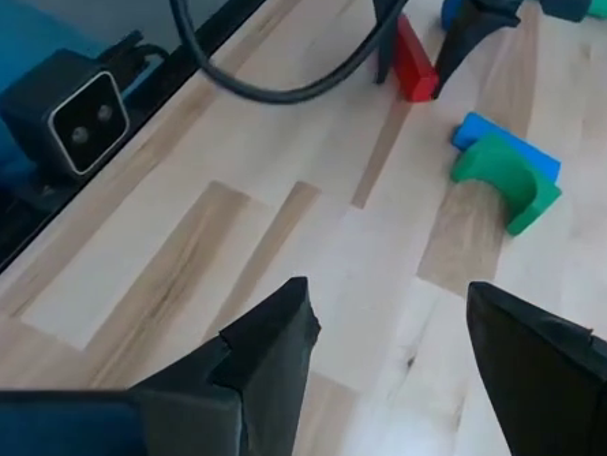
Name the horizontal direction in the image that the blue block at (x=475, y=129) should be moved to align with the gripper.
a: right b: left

b

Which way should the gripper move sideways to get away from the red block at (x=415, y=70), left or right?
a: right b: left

b

